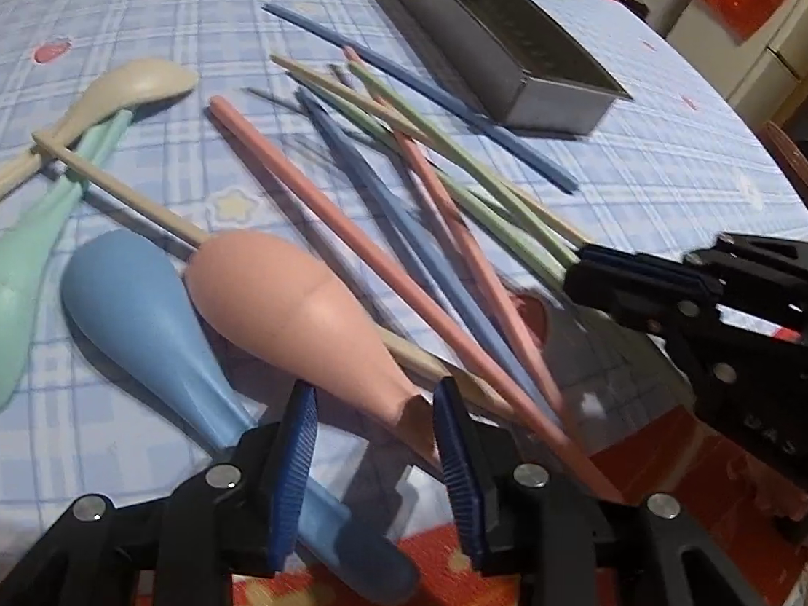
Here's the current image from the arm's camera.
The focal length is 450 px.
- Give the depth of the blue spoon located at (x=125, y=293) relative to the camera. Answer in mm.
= 116
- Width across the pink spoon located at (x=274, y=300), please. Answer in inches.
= 1.0
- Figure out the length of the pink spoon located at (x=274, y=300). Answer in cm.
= 7.5
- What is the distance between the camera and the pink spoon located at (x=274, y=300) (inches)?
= 4.5
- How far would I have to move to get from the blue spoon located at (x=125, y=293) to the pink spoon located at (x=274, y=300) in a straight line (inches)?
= 1.8
